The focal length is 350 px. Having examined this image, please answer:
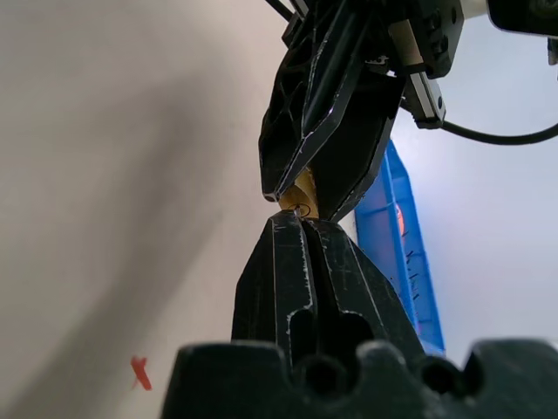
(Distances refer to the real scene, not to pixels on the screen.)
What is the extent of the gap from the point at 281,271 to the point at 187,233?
132mm

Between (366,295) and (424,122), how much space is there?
4.34 inches

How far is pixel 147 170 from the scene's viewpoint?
177mm

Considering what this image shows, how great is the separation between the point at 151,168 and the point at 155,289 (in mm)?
63

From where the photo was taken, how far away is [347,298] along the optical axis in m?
0.062

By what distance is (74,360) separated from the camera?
0.122 metres

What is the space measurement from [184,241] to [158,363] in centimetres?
6.2

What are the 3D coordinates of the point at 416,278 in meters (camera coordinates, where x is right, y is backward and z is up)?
(0.237, -0.574, -0.117)

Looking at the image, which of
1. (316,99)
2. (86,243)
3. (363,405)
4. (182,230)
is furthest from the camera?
(182,230)

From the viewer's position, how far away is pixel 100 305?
13.5cm

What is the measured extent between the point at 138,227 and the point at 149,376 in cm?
6.6

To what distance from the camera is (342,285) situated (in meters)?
0.064

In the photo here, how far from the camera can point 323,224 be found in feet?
0.276

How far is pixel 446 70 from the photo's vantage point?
11.0cm

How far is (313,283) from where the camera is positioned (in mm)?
65

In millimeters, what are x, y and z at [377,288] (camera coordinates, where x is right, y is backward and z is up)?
(20, -65, -15)

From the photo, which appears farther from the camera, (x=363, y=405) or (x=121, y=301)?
(x=121, y=301)

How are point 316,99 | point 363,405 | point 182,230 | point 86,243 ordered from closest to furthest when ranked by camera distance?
1. point 363,405
2. point 316,99
3. point 86,243
4. point 182,230

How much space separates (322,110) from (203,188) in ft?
0.403

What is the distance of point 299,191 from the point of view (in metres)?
0.114

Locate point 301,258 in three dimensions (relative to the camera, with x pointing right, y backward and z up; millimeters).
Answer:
(5, -70, -10)

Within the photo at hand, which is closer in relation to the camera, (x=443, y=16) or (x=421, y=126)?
(x=443, y=16)

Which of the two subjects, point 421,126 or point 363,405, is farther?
point 421,126
